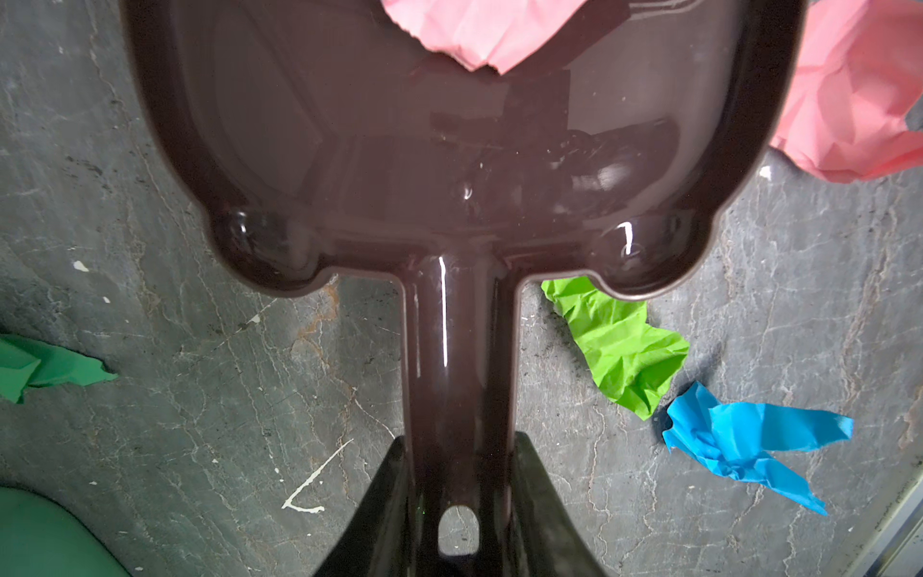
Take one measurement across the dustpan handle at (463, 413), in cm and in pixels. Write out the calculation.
Actual size ≈ 2.6 cm
Opposite edges: (404, 414), (512, 413)
Size in the image = √((512 - 404)² + (414 - 413)²) = 108 px
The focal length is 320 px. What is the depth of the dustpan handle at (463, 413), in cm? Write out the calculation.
Distance = focal length · actual size / size in the image = 320 · 2.6 / 108 = 7.7 cm
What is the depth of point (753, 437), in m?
0.140
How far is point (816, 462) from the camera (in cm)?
17.2
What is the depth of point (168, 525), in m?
0.199
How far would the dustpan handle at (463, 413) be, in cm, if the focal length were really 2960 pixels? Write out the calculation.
Distance = focal length · actual size / size in the image = 2960 · 2.6 / 108 = 71.3 cm
